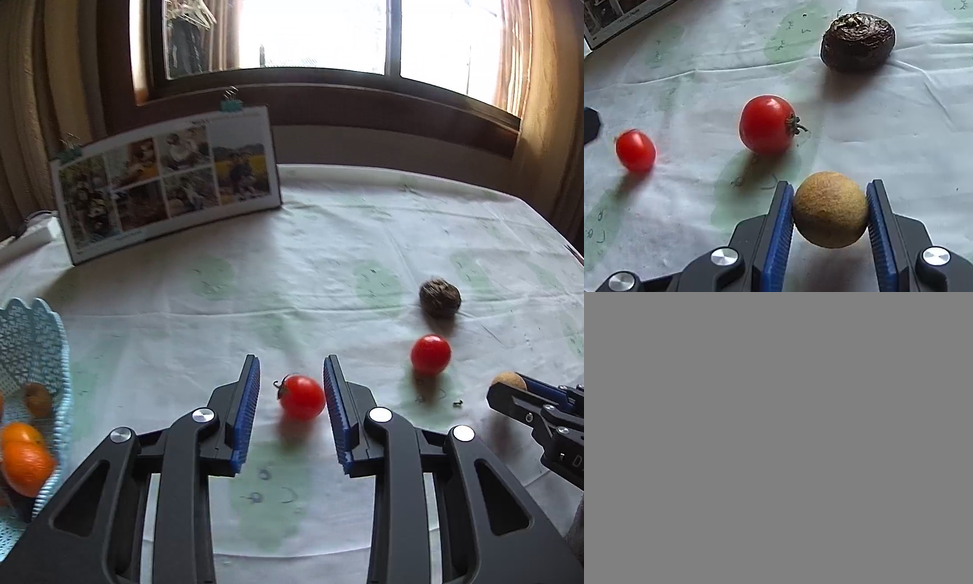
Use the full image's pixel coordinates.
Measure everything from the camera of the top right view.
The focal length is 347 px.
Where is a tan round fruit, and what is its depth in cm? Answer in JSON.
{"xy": [829, 209], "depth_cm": 10.7}
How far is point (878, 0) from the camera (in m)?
0.230
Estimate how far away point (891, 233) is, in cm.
8.7
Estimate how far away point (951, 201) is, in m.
0.124
